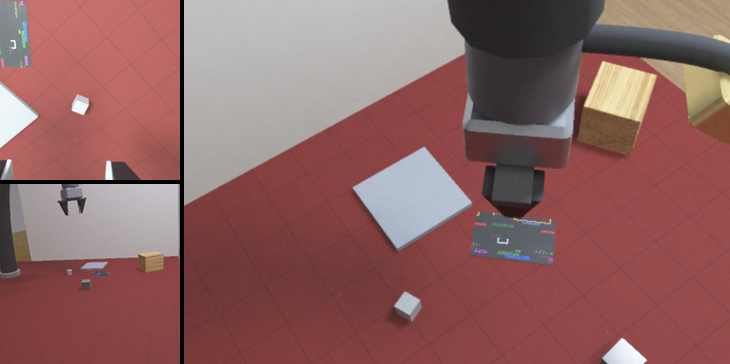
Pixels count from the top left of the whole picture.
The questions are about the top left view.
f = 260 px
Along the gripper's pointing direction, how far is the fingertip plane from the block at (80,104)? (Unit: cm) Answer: Around 22.0 cm
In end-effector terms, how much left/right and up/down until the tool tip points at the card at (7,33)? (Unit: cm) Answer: Left: 8.6 cm, up: 0.0 cm
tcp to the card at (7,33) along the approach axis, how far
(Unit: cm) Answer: Around 24.0 cm
